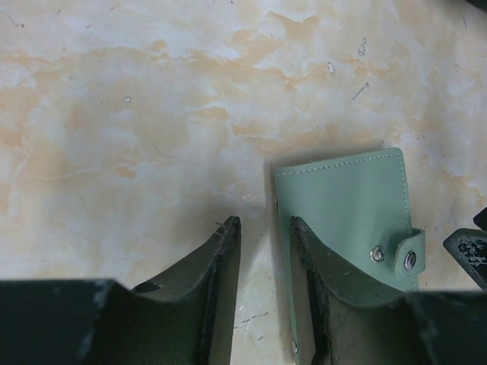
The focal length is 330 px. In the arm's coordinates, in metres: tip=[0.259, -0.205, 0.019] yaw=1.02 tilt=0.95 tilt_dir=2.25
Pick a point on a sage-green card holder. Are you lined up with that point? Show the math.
Sage-green card holder: at (344, 193)
Going straight down, the gripper lands at: (254, 222)
Error right in the picture ≈ 0.042 m
Error up in the picture ≈ 0.014 m
Picture right, in the arm's axes = (cos(yaw), sin(yaw)) = (cos(1.02), sin(1.02)) = (0.523, 0.852)
Picture up, in the arm's axes = (-sin(yaw), cos(yaw)) = (-0.852, 0.523)
Move = error right * picture right + error up * picture up = 0.042 * (0.523, 0.852) + 0.014 * (-0.852, 0.523) = (0.010, 0.043) m
Goal = tip + move = (0.259, -0.205) + (0.010, 0.043) = (0.269, -0.162) m
Distance to move = sqrt(0.010^2 + 0.043^2) = 0.044 m
Lined up (within 0.02 m)? 0.044 >= 0.02, so no
